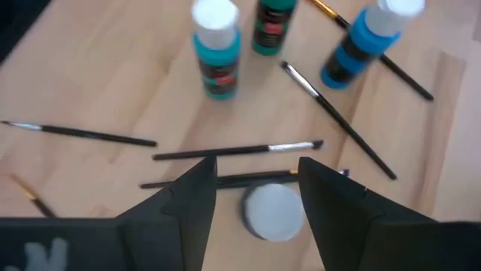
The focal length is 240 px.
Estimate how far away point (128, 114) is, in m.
0.23
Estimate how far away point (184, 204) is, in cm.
6.3
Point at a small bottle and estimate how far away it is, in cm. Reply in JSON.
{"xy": [383, 19], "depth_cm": 15.8}
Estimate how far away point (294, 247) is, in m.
0.21
